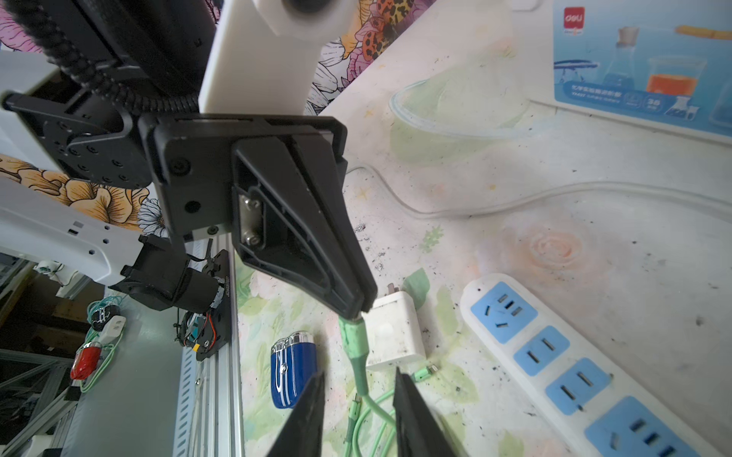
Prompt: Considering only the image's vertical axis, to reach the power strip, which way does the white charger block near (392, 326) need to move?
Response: down

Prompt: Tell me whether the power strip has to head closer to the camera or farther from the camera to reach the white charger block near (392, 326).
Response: farther

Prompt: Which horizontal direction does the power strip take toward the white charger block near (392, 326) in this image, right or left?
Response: left

